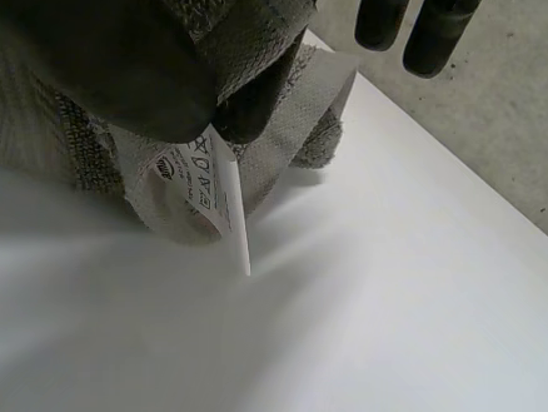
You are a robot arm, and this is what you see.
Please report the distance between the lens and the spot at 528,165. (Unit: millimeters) 586 mm
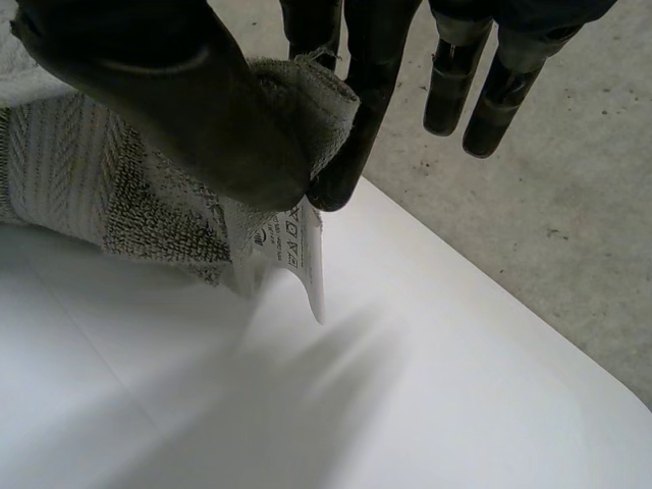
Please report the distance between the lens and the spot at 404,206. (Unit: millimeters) 654 mm
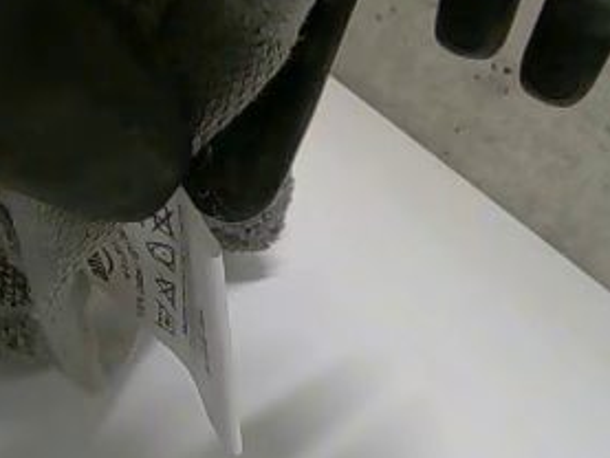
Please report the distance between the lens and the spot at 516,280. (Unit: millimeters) 540 mm
